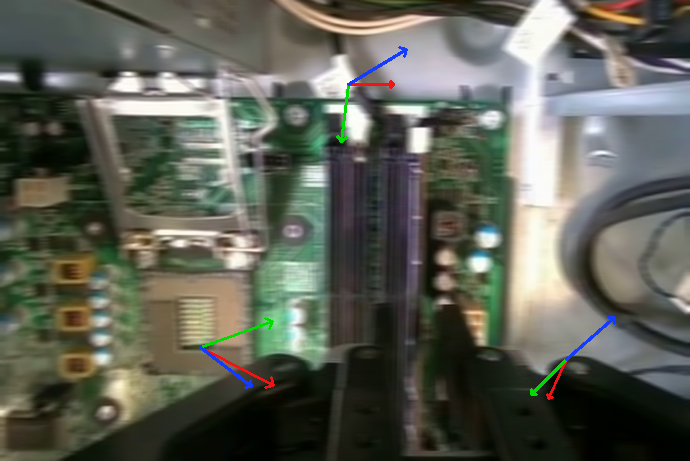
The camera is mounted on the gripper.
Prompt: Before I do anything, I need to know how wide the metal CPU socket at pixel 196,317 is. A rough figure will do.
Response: 4 cm

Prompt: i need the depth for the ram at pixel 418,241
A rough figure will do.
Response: 18 cm

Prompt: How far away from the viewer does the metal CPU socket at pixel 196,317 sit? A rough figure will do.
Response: 19 cm

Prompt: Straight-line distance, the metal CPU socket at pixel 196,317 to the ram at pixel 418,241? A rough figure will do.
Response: 9 cm

